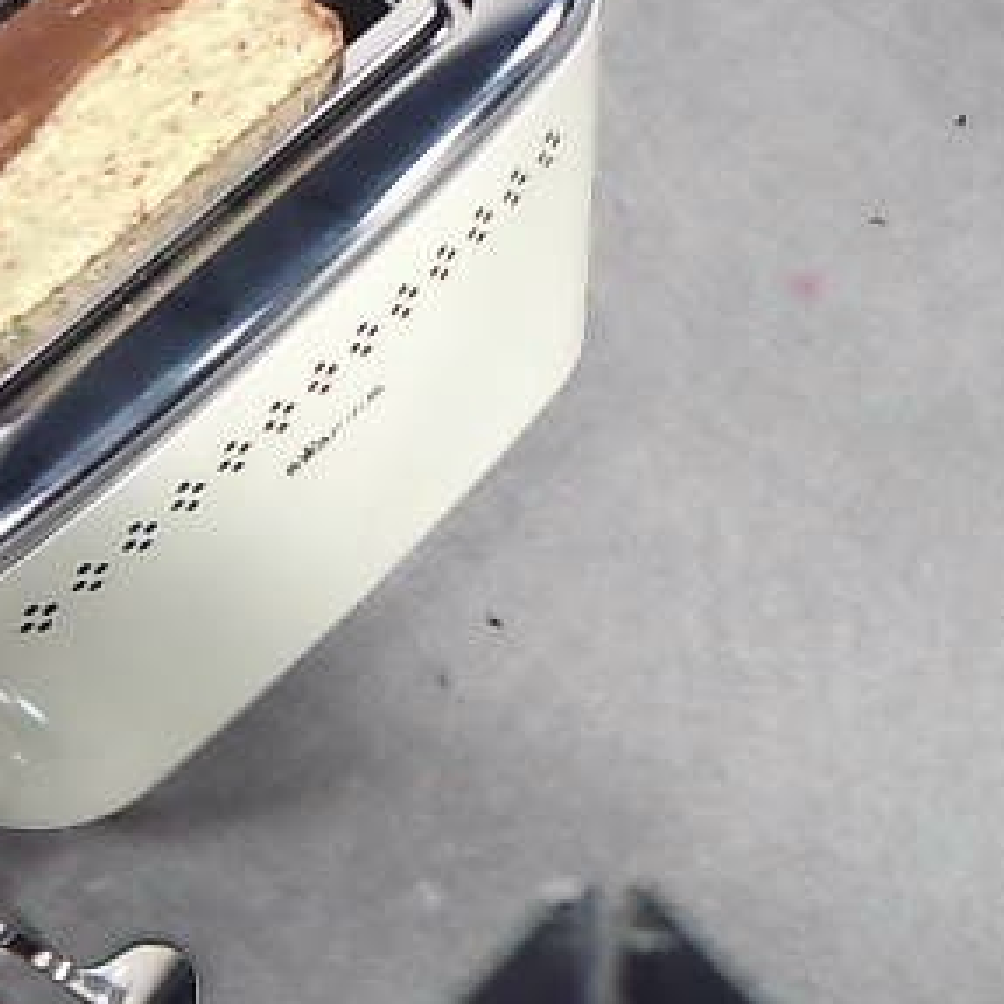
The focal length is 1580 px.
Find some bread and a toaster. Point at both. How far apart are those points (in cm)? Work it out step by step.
Bread: pixel (127, 96), depth ≈ 30.4 cm
Toaster: pixel (33, 582), depth ≈ 32.4 cm
Offset across the image ≈ 9.6 cm
Depth offset = 32.4 - 30.4 = 2.0 cm
Total distance = √(offset across the image² + depth offset²) = √(9.6² + 2.0²) = 9.8 cm
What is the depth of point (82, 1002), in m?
0.447
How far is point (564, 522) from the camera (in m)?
0.507
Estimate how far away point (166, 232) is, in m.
0.330
